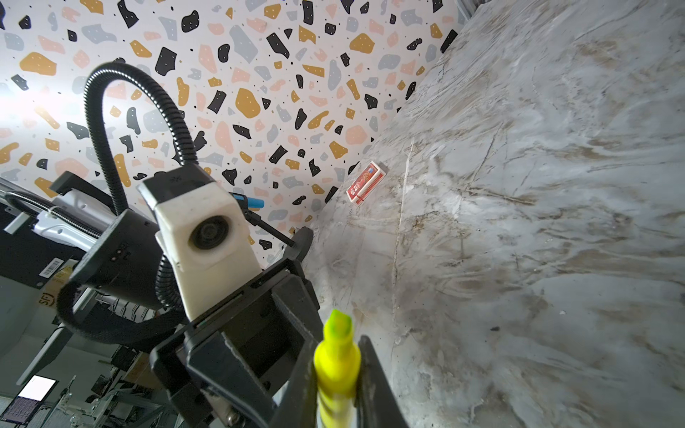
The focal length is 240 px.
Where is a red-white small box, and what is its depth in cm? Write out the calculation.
Position in the image: (372, 174)
Edge pixels: (350, 200), (379, 166)
Span in the image = sqrt((379 - 350)^2 + (200 - 166)^2) = 45 px
True span: about 8.9 cm
Distance from the camera = focal length * true span / span in the image = 240 * 8.9 / 45 = 47.5 cm
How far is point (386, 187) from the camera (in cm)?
46.8
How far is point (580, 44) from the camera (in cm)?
29.2
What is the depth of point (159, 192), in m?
0.115
